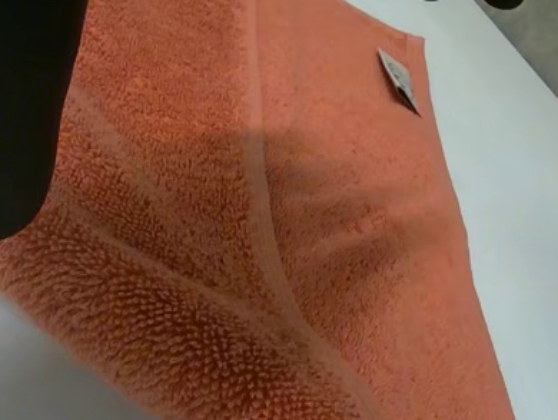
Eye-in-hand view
Query: What distance is there between point (x=95, y=151) and point (x=103, y=52) in centimeters? Return JSON.
Result: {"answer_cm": 5.5}
Query: How far away from the viewer does point (x=377, y=314) sit in centimeters? Return JSON.
Result: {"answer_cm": 22.7}
Query: Estimate the camera's range to point (x=103, y=52). I need it in centimeters. Return JSON.
Result: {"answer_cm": 22.9}
Query: How far into the scene is point (x=198, y=26), counting from the camera in centimeters? Return JSON.
Result: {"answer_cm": 27.2}
